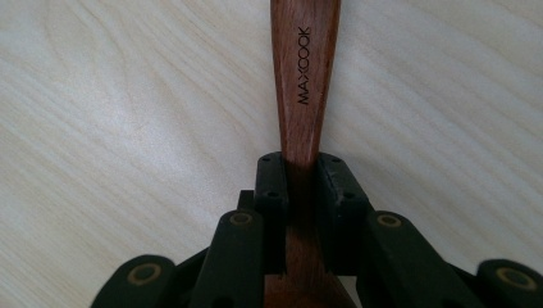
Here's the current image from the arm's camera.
* **measured depth of the dark wooden spoon at 305,77 (inches):** 3.2
* **depth reading for the point at 292,55 (inches):** 3.2
* **range to the point at 483,227 (inches):** 4.3
* **the point at 69,279 depth value (inches):** 4.9
